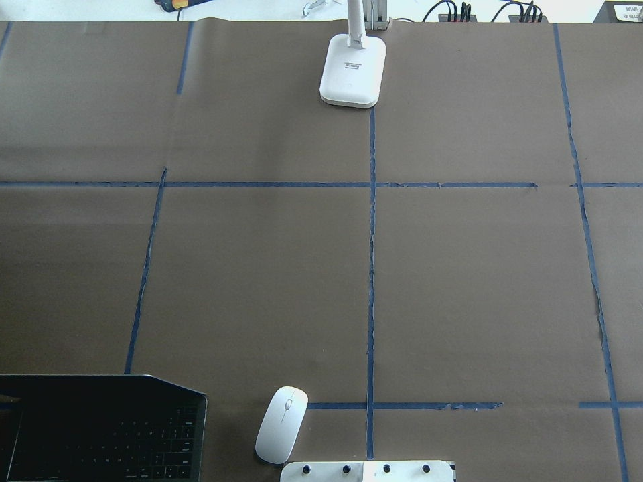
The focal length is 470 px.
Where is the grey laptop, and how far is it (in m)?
(72, 428), 0.731 m
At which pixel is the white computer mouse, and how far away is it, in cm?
(286, 410), 73.2 cm
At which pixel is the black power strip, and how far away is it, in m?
(530, 17), 1.121 m
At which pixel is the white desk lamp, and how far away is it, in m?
(351, 76), 0.963 m
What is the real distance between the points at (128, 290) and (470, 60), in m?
0.815
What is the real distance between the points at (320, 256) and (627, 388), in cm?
56.4
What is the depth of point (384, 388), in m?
0.763
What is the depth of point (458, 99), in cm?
97.1
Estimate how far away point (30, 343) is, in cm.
78.6
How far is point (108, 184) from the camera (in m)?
0.893
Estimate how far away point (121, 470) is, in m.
0.710
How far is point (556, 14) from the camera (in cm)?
119.2
